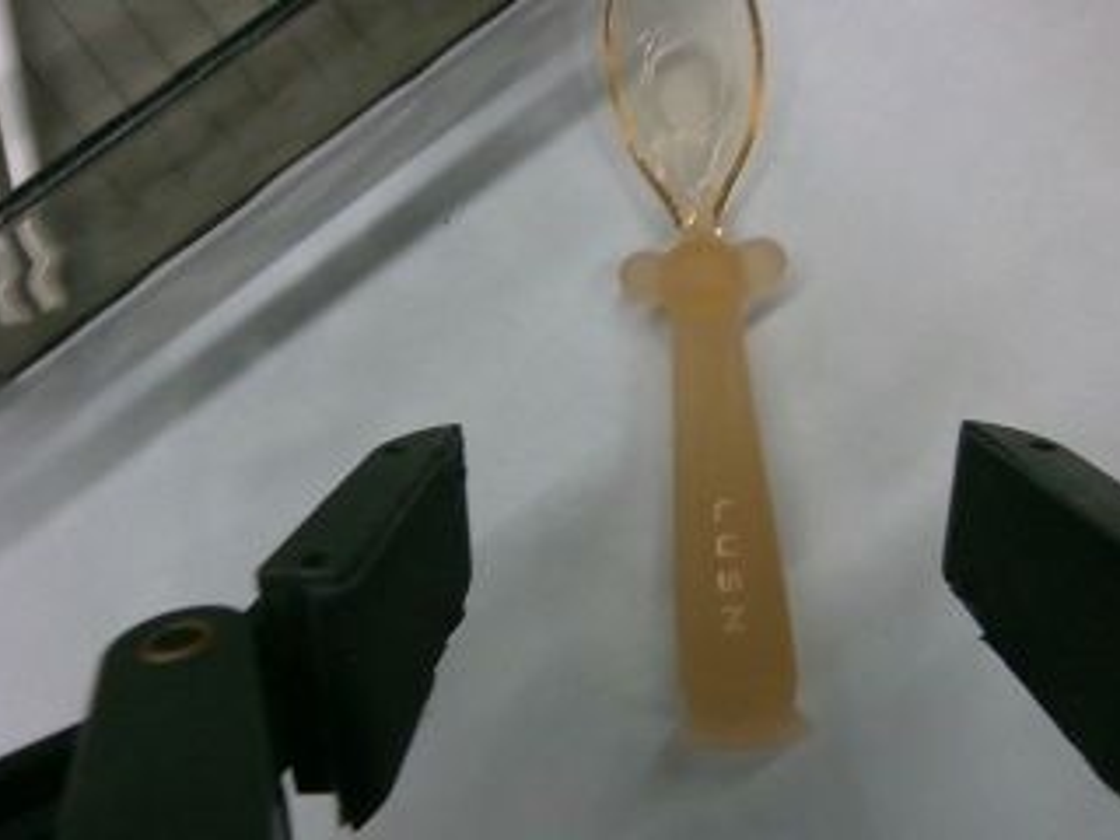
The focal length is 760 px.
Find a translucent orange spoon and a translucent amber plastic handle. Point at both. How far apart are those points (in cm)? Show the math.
Translucent orange spoon: at (684, 43), depth ≈ 14.1 cm
Translucent amber plastic handle: at (698, 278), depth ≈ 12.6 cm
Difference across the image ≈ 4.7 cm
Depth difference = 14.1 - 12.6 = 1.5 cm
Distance = √(difference across the image² + depth difference²) = √(4.7² + 1.5²) = 4.9 cm
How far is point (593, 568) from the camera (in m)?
0.129
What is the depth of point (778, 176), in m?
0.137
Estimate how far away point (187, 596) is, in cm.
12.9
